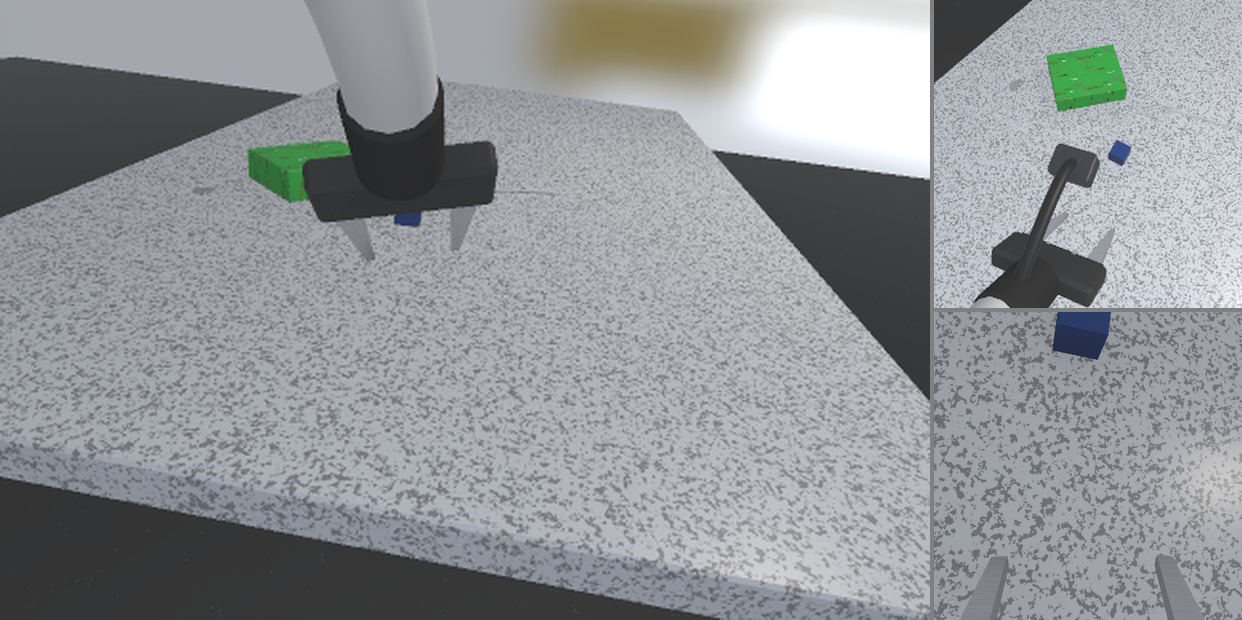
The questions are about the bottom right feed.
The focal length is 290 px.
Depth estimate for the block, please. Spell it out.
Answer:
One hundred forty-six millimetres.
